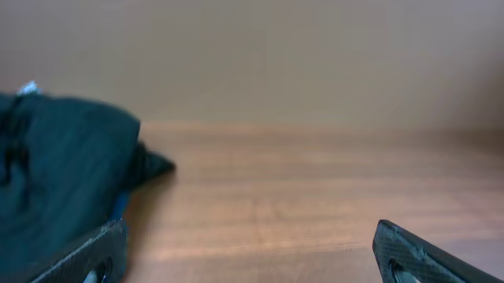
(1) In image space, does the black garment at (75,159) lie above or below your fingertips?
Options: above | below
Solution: above
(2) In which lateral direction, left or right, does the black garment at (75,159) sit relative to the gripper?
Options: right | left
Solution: left
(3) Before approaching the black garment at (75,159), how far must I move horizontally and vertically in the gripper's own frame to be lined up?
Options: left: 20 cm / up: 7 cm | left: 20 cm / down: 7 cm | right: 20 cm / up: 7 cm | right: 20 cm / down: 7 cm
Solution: left: 20 cm / down: 7 cm
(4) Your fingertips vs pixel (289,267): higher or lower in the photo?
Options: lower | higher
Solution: higher
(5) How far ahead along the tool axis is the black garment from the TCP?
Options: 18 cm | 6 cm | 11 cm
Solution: 18 cm
